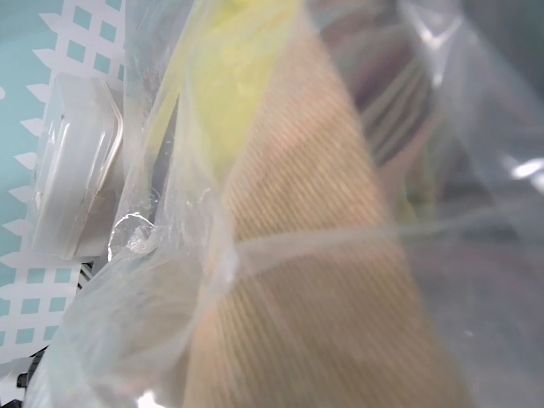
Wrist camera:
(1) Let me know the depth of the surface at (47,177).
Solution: 42.8 cm
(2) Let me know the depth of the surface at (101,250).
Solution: 53.3 cm
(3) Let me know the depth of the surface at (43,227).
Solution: 44.8 cm
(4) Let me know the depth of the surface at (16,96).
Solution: 51.3 cm
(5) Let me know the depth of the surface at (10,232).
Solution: 53.1 cm
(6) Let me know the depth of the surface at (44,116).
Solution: 54.9 cm
